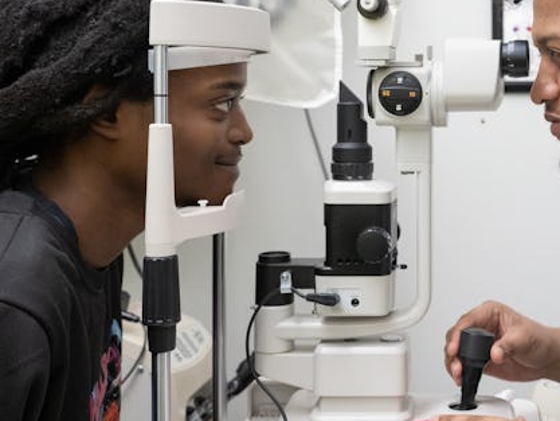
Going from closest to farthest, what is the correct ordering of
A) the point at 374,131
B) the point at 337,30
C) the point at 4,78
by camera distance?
the point at 4,78 < the point at 337,30 < the point at 374,131

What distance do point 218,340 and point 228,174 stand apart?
23 centimetres

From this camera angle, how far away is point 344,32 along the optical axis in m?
1.97

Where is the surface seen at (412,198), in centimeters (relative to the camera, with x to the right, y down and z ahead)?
(29, -3, 210)

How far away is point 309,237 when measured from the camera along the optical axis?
6.68 feet

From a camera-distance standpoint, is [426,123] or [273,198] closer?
[426,123]

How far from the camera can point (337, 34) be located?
5.58 feet

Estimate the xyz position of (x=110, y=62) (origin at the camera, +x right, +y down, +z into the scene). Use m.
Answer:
(-0.17, -0.15, 1.00)

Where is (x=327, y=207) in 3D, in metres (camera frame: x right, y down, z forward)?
(0.05, 0.00, 1.10)

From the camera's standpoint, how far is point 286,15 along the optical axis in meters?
1.70

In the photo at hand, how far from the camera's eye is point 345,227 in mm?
1099

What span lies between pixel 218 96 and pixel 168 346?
30cm

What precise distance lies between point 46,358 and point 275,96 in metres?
0.94

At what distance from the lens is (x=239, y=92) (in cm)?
111

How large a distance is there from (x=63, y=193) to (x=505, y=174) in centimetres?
117

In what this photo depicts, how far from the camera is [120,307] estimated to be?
4.43 ft

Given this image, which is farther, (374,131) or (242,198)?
(374,131)

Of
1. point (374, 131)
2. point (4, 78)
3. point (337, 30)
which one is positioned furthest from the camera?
point (374, 131)

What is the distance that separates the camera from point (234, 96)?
110 centimetres

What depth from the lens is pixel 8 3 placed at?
40.9 inches

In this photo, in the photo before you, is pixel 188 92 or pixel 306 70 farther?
pixel 306 70

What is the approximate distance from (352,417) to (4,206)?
0.43 meters

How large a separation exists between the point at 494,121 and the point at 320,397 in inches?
41.1
